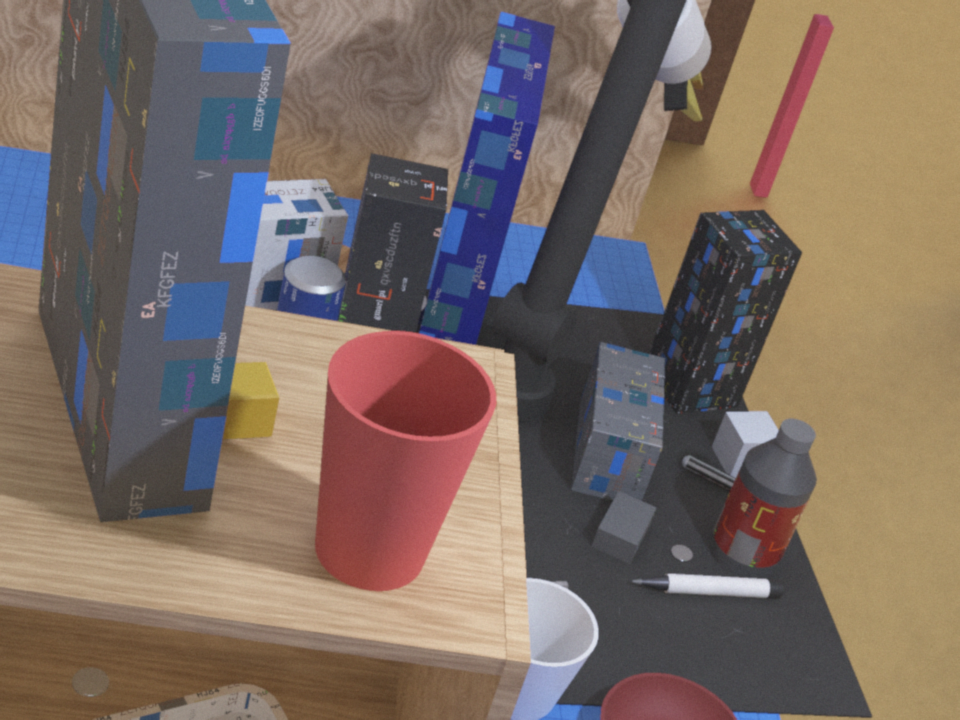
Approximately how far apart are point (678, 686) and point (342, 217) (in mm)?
489

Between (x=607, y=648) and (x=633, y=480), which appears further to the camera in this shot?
(x=633, y=480)

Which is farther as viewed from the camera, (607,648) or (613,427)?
(613,427)

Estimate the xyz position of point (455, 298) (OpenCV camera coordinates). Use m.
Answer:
(-0.022, -0.055, 1.454)

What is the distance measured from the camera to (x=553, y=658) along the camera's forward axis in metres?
1.25

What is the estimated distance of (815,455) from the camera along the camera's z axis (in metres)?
2.94

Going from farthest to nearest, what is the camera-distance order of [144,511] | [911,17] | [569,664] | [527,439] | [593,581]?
1. [911,17]
2. [527,439]
3. [593,581]
4. [569,664]
5. [144,511]

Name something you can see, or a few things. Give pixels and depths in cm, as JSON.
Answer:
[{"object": "box", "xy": [394, 243], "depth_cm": 137.4}]

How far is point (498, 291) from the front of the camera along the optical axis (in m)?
1.68

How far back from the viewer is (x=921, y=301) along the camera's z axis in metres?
3.45

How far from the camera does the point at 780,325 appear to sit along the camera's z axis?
10.671 ft

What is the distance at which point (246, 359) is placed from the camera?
0.96 m

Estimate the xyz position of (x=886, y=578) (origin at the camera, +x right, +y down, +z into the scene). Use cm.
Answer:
(67.7, 36.4, 271.0)

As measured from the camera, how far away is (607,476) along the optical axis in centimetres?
143.3

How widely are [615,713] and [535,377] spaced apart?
14.47 inches

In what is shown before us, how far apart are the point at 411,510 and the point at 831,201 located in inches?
120.91

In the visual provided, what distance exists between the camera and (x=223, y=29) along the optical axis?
2.249 ft

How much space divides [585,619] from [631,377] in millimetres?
317
